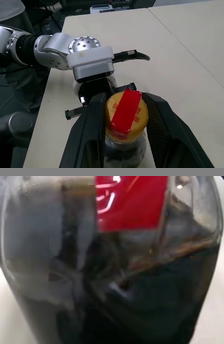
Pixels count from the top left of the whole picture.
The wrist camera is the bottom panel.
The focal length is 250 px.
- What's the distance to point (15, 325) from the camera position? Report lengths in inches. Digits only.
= 6.3
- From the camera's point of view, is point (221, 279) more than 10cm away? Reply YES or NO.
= YES
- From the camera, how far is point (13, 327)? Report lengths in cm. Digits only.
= 15.8
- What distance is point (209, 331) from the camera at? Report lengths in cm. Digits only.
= 15.9
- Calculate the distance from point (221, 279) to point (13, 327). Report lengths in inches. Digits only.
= 6.3
